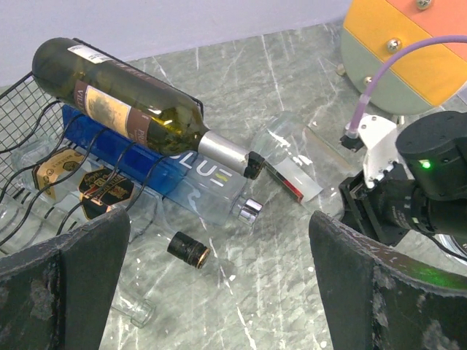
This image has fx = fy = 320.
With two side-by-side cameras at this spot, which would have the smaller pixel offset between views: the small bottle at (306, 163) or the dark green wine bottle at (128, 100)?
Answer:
The small bottle.
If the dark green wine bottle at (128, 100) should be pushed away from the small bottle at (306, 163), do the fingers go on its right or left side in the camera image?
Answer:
Right.
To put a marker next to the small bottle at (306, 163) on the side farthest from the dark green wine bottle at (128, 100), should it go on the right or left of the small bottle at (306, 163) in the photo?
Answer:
Right.
